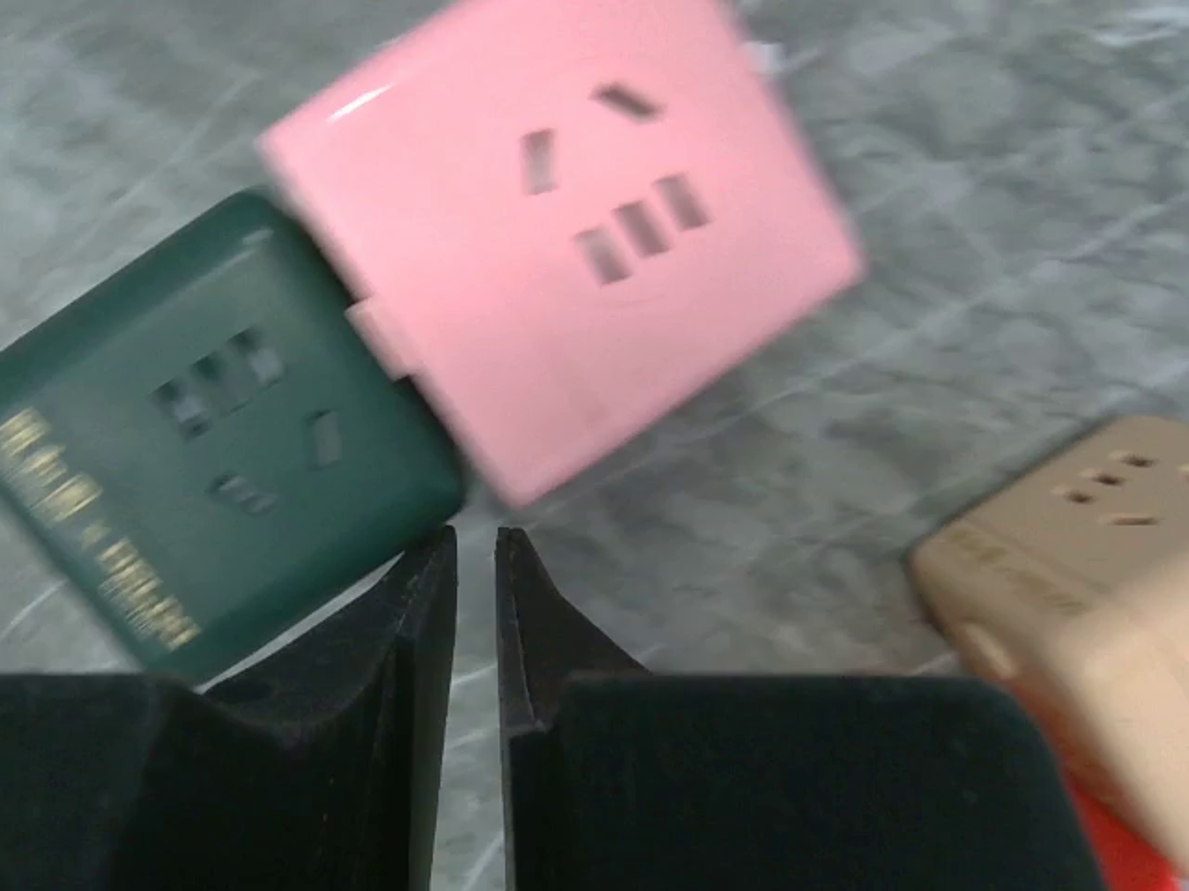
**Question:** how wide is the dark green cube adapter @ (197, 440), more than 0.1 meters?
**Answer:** No

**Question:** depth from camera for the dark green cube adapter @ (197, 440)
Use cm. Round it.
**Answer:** About 11 centimeters from the camera.

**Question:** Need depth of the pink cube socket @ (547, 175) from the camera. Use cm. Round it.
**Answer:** 10 centimeters or so.

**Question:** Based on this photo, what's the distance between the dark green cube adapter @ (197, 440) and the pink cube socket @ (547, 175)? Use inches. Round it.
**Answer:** Just about 2 inches.

